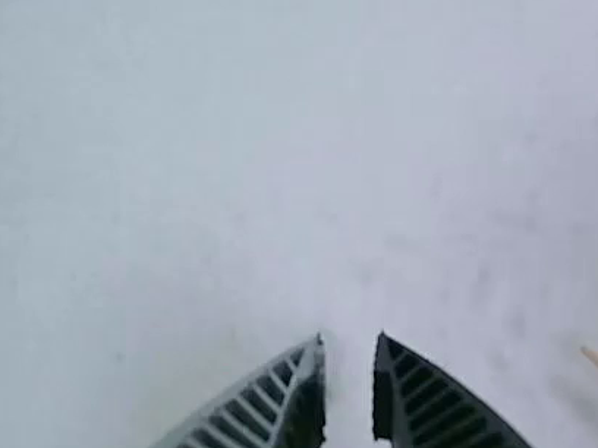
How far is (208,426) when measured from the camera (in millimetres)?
108

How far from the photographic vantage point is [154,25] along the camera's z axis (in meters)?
0.307

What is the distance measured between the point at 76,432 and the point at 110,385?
0.017 metres

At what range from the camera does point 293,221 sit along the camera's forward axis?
9.07 inches

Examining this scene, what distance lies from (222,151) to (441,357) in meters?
0.118

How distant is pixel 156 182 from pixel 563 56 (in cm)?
15.6

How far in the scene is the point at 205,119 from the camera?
26.8 centimetres

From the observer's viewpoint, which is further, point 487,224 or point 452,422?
point 487,224

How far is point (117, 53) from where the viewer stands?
30.5cm

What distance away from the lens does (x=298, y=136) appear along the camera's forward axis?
9.77 inches

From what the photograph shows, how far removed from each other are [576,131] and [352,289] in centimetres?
9.0

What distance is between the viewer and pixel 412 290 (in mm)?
203

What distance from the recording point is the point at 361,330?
20.3 centimetres

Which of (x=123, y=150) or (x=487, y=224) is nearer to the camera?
(x=487, y=224)

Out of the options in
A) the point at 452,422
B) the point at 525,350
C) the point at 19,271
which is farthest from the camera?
the point at 19,271

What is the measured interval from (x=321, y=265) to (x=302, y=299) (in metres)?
0.013

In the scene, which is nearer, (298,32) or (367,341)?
(367,341)

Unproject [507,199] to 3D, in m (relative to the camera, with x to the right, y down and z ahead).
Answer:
(0.067, -0.008, 0.209)

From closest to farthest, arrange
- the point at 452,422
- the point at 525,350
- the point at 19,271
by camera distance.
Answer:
the point at 452,422 → the point at 525,350 → the point at 19,271

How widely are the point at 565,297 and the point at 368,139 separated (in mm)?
88

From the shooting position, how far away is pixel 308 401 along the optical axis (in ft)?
0.414

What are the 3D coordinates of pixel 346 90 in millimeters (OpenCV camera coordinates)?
(18, -51, 252)

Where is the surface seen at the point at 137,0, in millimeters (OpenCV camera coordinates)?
(-76, -105, 321)
